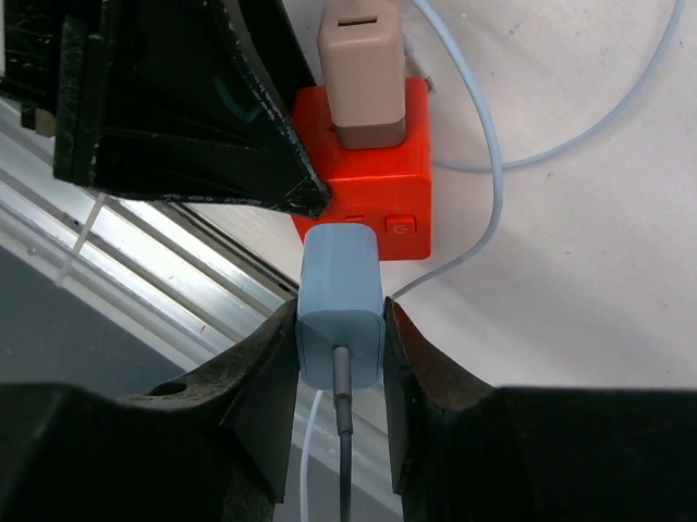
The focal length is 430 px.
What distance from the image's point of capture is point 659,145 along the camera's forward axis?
0.703ft

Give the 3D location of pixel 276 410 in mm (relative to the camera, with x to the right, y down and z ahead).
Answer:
(-16, 31, 86)

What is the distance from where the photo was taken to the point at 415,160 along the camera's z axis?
15.8 centimetres

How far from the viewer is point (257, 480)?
0.071m

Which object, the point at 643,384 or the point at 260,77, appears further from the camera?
the point at 643,384

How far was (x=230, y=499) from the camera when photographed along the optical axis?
66 mm

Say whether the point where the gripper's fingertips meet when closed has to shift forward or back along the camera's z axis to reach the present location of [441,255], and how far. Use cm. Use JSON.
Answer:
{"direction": "forward", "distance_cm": 9.8}

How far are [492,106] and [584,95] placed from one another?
0.146ft

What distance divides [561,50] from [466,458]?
0.228 metres

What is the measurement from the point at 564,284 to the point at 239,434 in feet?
0.742

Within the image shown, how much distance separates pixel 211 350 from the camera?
28.5 centimetres

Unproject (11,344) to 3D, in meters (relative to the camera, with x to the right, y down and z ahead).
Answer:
(-0.250, 0.062, 0.306)

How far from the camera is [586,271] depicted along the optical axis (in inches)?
9.36

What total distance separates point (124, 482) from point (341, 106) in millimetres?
130

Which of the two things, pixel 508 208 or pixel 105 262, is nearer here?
pixel 508 208

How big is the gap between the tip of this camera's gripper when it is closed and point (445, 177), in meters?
0.118

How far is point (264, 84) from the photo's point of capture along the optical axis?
120 millimetres

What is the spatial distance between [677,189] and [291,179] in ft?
0.661

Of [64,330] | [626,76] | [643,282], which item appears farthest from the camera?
[64,330]

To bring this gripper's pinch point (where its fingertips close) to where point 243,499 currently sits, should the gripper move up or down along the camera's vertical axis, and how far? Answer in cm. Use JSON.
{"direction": "down", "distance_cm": 2.2}

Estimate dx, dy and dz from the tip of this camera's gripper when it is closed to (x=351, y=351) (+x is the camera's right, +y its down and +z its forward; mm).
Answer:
(3, 10, -18)

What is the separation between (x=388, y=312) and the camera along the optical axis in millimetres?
130

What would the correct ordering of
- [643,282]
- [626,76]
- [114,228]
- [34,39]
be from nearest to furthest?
[34,39]
[626,76]
[643,282]
[114,228]

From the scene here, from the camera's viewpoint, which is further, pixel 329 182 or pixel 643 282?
pixel 643 282

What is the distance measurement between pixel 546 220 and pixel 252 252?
6.78 inches

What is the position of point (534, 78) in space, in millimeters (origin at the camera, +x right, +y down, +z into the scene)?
(89, -91, 213)

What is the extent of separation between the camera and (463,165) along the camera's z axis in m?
0.231
